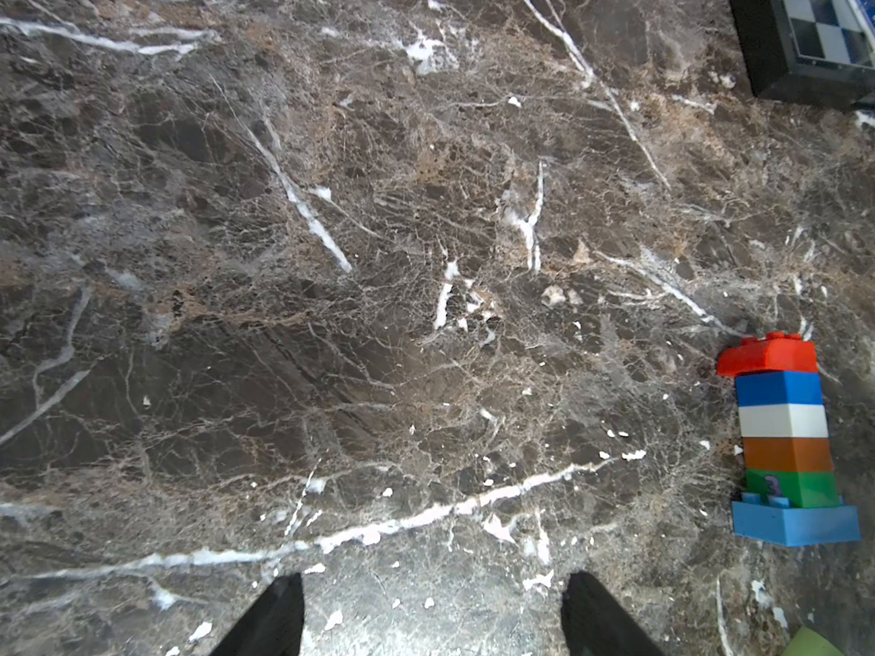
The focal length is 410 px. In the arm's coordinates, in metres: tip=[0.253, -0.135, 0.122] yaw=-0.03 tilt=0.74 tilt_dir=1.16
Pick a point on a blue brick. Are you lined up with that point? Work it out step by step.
Blue brick: at (778, 387)
Spot straight below the gripper: (355, 518)
Offset right in the image ≈ 0.257 m
Offset up in the image ≈ 0.065 m
Image right, in the arm's axes = (cos(yaw), sin(yaw)) = (cos(-0.03), sin(-0.03)) = (1.000, -0.030)
Image up, in the arm's axes = (-sin(yaw), cos(yaw)) = (0.030, 1.000)
Move = offset right × image right + offset up × image up = 0.257 × (1.000, -0.030) + 0.065 × (0.030, 1.000) = (0.259, 0.057) m
Goal = tip + move = (0.253, -0.135) + (0.259, 0.057) = (0.512, -0.078) m
Distance to move = √(0.259² + 0.057²) = 0.265 m
Lined up (within 0.02 m)? 0.265 ≥ 0.02, so no
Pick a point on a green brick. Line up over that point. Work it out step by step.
Green brick: at (812, 492)
Spot straight below the gripper: (355, 518)
Offset right in the image ≈ 0.266 m
Offset up in the image ≈ 0.005 m
Image right, in the arm's axes = (cos(yaw), sin(yaw)) = (cos(-0.03), sin(-0.03)) = (1.000, -0.030)
Image up, in the arm's axes = (-sin(yaw), cos(yaw)) = (0.030, 1.000)
Move = offset right × image right + offset up × image up = 0.266 × (1.000, -0.030) + 0.005 × (0.030, 1.000) = (0.266, -0.003) m
Goal = tip + move = (0.253, -0.135) + (0.266, -0.003) = (0.519, -0.138) m
Distance to move = √(0.266² + (-0.003)²) = 0.266 m
Lined up already (within 0.02 m)? 0.266 ≥ 0.02, so no
